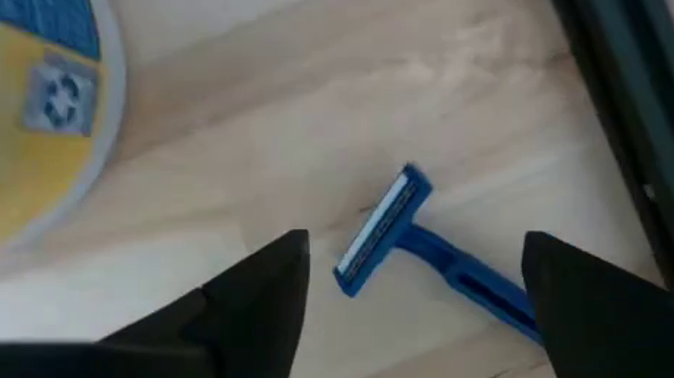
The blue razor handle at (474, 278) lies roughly 38 mm from the fingertips.
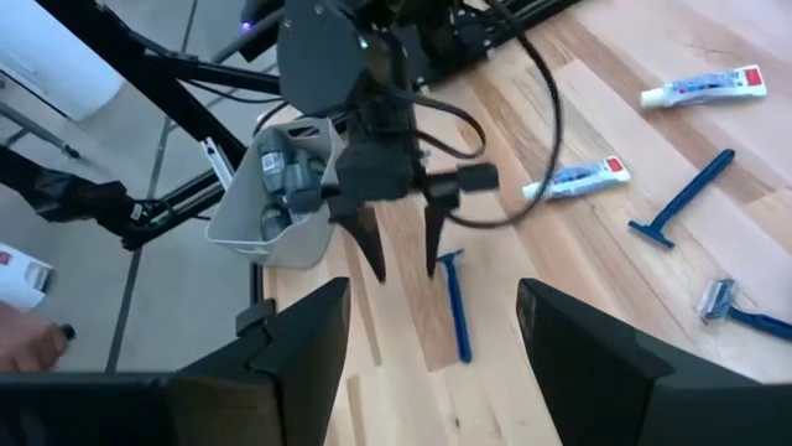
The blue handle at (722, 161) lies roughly 390 mm from the fingertips.
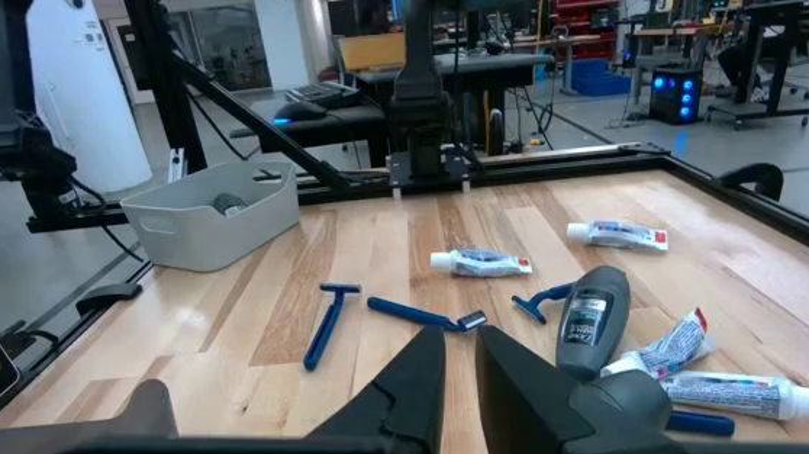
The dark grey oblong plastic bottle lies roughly 258 mm from the fingertips.
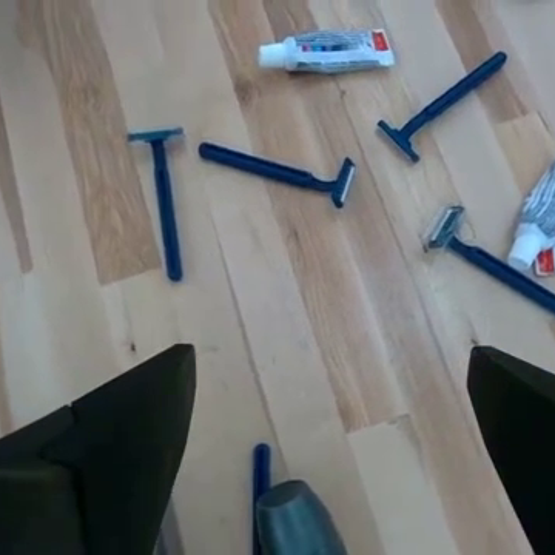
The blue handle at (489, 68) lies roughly 352 mm from the fingertips.
